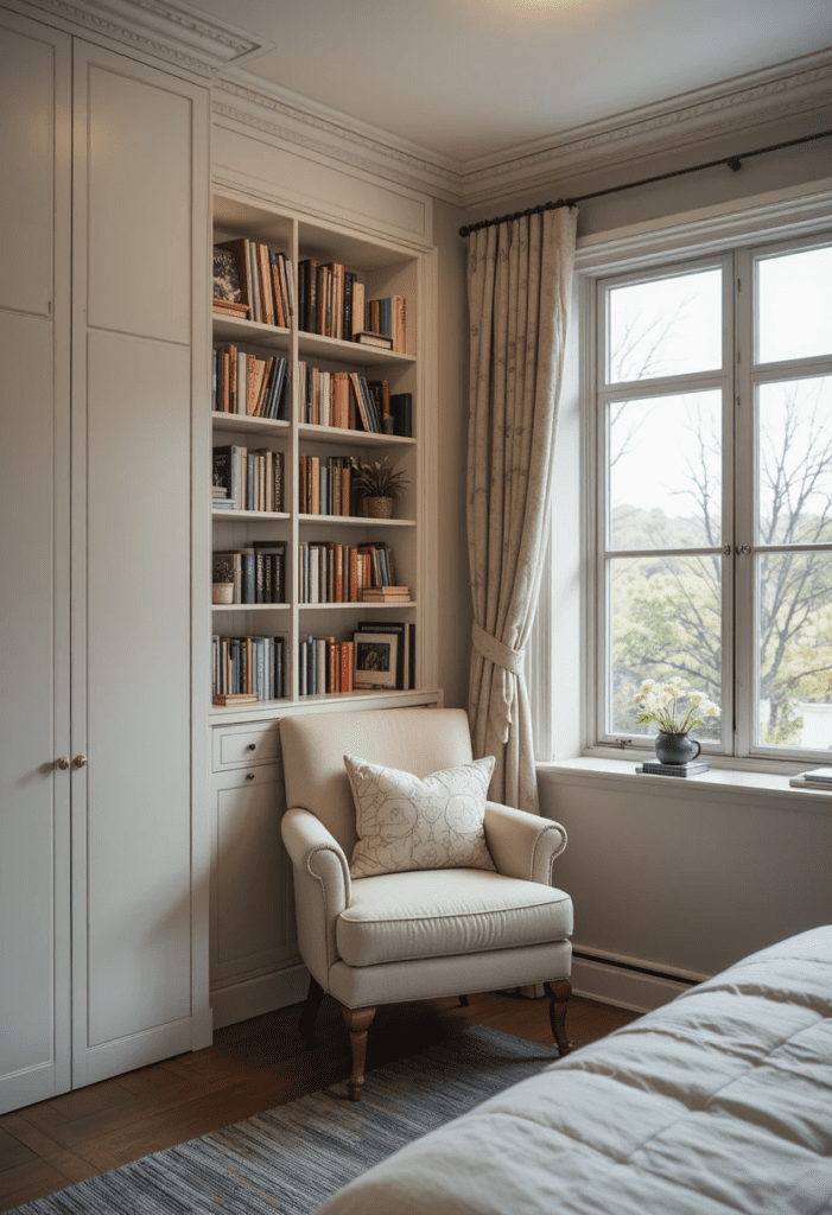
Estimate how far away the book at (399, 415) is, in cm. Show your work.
Edge pixels: (402, 393), (402, 436)
True size ≈ 16.9 cm
Size in pixels = 436 − 393 = 43 px
Focal length ≈ 1040 px
Distance = focal length × true size / size in pixels = 1040 × 16.9 / 43 = 408.7 cm
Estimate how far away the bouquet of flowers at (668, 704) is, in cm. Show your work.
Edge pixels: (637, 714), (720, 708)
True size ≈ 28.9 cm
Size in pixels = √((720 − 637)² + (714 − 708)²) = 83 px
Distance = focal length × true size / size in pixels = 1040 × 28.9 / 83 = 362.1 cm
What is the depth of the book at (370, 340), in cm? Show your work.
Edge pixels: (352, 334), (392, 343)
True size ≈ 15.5 cm
Size in pixels = √((392 − 352)² + (343 − 334)²) = 41 px
Distance = focal length × true size / size in pixels = 1040 × 15.5 / 41 = 393.2 cm
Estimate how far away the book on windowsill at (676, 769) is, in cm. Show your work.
Edge pixels: (635, 770), (708, 768)
True size ≈ 24.8 cm
Size in pixels = √((708 − 635)² + (770 − 768)²) = 73 px
Distance = focal length × true size / size in pixels = 1040 × 24.8 / 73 = 353.3 cm
